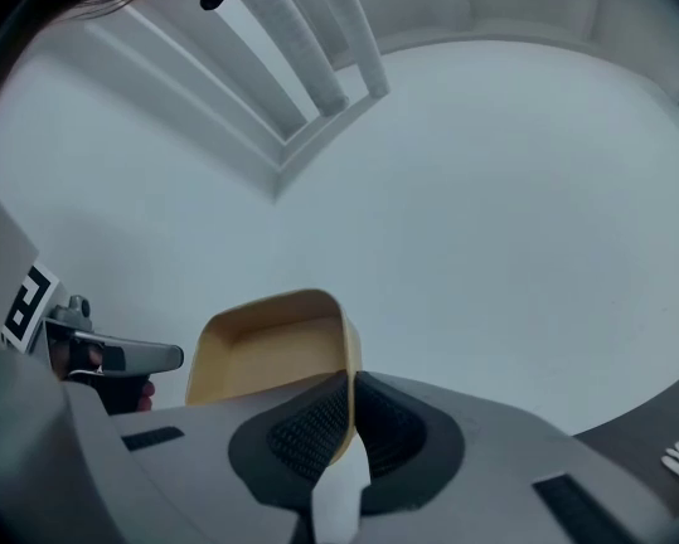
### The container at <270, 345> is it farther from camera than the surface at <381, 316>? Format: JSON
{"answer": false}

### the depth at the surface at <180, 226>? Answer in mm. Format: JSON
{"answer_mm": 432}

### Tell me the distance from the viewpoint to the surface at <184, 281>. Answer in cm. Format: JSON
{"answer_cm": 44.0}

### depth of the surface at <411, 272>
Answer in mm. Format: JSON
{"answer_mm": 471}

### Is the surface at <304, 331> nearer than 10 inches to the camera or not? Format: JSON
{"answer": true}

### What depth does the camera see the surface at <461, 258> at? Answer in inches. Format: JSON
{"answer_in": 16.6}

